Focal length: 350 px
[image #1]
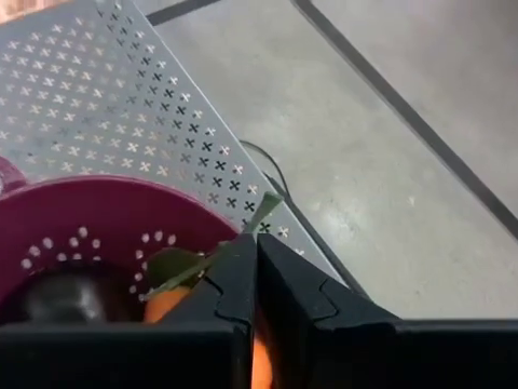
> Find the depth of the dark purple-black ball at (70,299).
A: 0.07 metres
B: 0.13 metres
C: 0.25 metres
B
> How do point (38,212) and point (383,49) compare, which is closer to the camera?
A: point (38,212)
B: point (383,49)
A
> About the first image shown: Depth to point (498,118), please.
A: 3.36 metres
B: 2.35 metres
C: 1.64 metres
C
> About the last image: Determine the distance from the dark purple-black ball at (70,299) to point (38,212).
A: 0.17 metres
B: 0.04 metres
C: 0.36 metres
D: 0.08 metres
B
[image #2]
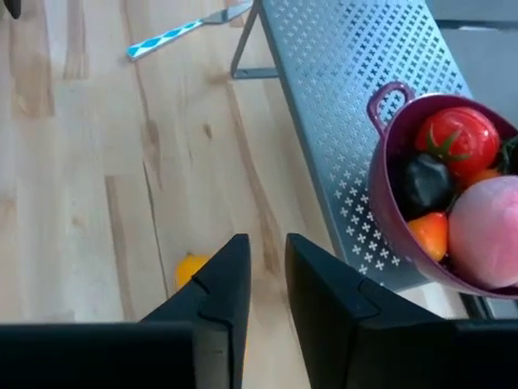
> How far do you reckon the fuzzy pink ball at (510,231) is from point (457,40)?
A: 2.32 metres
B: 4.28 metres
A
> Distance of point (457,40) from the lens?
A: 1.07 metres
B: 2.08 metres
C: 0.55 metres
B
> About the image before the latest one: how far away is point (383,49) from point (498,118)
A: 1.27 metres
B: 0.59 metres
B
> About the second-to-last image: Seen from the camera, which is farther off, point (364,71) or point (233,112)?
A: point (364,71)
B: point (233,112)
A
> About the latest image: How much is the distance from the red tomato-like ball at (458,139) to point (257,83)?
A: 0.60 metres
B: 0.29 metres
B
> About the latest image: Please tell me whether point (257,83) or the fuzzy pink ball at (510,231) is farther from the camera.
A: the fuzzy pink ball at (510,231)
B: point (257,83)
B
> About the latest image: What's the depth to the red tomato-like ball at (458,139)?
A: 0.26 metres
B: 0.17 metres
A
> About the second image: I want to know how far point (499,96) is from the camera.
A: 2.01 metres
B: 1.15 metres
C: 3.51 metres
A
